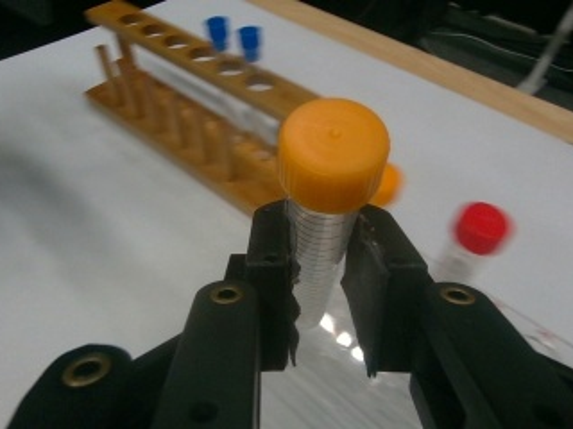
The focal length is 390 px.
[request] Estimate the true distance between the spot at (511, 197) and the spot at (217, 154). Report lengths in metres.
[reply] 0.258 metres
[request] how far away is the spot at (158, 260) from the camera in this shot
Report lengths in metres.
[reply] 0.283 metres
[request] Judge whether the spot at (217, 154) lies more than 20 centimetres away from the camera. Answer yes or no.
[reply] Yes
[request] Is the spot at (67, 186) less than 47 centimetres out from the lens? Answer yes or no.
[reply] Yes
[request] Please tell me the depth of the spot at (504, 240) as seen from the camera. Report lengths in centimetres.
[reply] 15.2 centimetres
